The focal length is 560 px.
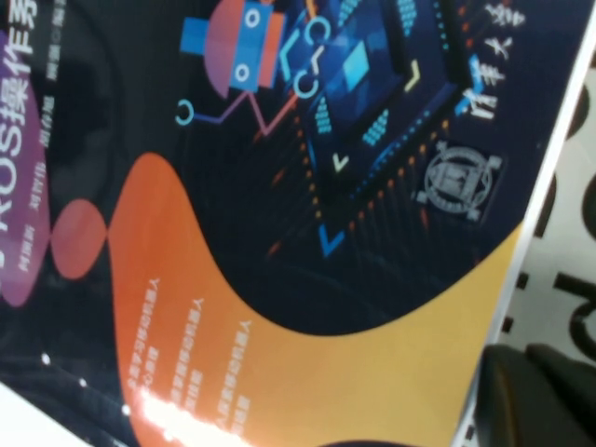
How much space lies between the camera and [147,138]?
6.50 inches

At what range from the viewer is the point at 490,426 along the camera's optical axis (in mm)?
108

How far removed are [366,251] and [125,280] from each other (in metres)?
0.082

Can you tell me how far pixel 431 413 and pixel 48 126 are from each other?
147mm

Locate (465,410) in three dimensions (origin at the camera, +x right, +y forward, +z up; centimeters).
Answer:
(3.7, 12.3, -3.7)

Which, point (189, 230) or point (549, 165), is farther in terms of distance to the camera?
point (189, 230)

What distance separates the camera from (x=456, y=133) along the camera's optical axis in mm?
118

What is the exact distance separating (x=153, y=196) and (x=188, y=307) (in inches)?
1.35

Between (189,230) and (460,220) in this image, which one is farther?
(189,230)

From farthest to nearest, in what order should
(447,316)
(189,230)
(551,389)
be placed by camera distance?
(189,230), (447,316), (551,389)

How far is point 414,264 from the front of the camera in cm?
12.5

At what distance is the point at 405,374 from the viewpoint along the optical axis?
12.9 centimetres

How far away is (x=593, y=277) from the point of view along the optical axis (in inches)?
4.78

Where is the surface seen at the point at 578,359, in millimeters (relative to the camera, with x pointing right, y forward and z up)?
(61, 124, -27)

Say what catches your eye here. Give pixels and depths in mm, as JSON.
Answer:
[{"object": "book cover", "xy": [280, 206], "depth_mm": 143}]

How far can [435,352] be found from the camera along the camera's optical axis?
12.4cm

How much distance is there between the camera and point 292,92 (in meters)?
0.138

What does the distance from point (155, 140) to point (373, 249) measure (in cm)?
7.4
